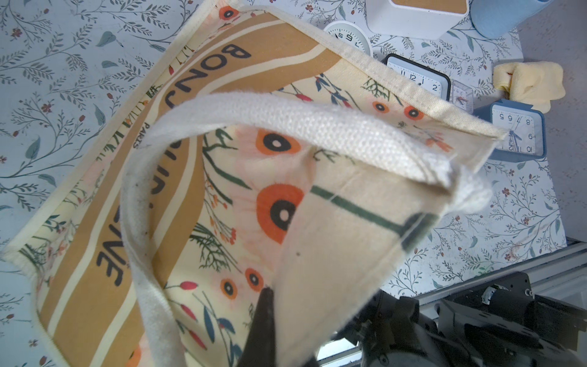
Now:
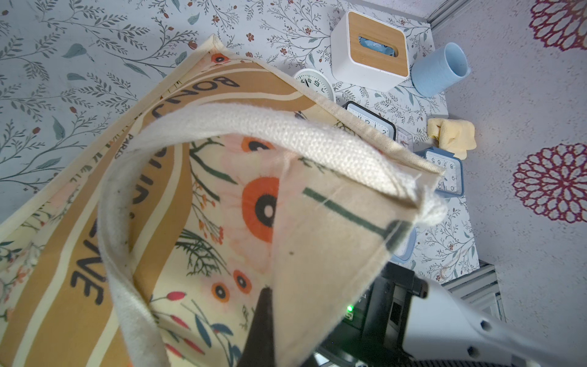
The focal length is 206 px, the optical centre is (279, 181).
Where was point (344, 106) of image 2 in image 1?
[383, 61]
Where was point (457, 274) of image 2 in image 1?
[534, 253]
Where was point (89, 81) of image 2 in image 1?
[121, 66]
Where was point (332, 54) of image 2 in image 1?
[366, 3]
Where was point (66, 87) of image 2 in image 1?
[102, 75]
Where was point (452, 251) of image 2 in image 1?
[527, 226]
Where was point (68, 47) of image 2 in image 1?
[100, 36]
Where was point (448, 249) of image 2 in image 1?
[522, 223]
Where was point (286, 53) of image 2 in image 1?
[313, 9]
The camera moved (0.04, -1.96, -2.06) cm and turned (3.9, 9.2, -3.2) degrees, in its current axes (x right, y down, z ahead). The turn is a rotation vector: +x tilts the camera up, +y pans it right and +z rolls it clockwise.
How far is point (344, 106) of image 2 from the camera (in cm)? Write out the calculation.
In image 1: (383, 61)
Lens distortion: small, but non-square pixels can throw off triangulation
Depth ≈ 44.7 cm
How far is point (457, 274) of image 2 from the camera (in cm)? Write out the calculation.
In image 1: (534, 253)
Lens distortion: small
With the camera's turn undone = (534, 253) rotated by (-3.9, -9.2, 3.2) degrees = (465, 268)
Parallax in x = 465 - 457 = 8 px, too small to triangulate
Depth ≈ 53.0 cm
